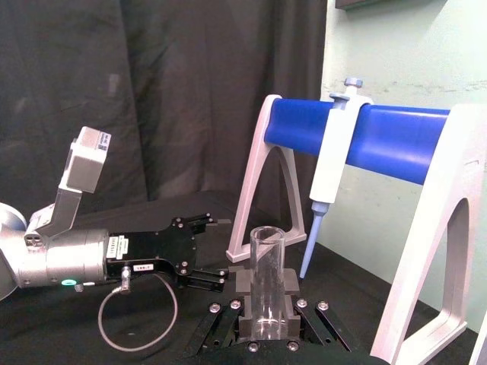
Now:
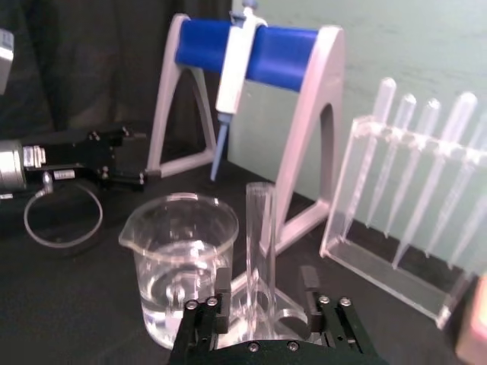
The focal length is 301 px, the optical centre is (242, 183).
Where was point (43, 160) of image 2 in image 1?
[125, 251]
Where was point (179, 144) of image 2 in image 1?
[262, 217]
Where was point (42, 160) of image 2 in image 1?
[124, 251]
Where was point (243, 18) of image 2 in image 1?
[346, 99]
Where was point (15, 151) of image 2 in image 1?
[100, 243]
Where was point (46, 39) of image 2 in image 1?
[149, 120]
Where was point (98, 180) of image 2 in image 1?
[176, 275]
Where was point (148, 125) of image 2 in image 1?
[233, 197]
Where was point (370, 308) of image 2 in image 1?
out of view
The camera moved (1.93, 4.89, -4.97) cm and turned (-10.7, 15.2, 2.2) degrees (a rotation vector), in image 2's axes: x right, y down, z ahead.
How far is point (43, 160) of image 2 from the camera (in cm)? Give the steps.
In image 1: (125, 251)
Lens distortion: small
With the camera's turn undone = (125, 251) rotated by (10.7, -15.2, -2.2) degrees = (27, 206)
Parallax in y = 206 - 160 = 46 px
Pixels from centre = 206 - 183 = 23 px
Depth = (focal length · move down - pixels from centre · move ahead) / parallax = (301 · 4.89 - 23 · (-4.97)) / 46 = (1471.89 - (-114.31)) / 46 = 1586.2 / 46 = 34.5 cm
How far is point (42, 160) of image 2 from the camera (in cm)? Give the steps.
In image 1: (124, 251)
Lens distortion: small
With the camera's turn undone = (124, 251) rotated by (10.7, -15.2, -2.2) degrees = (26, 206)
Parallax in y = 206 - 160 = 46 px
Pixels from centre = 206 - 183 = 23 px
Depth = (focal length · move down - pixels from centre · move ahead) / parallax = (301 · 4.89 - 23 · (-4.97)) / 46 = (1471.89 - (-114.31)) / 46 = 1586.2 / 46 = 34.5 cm
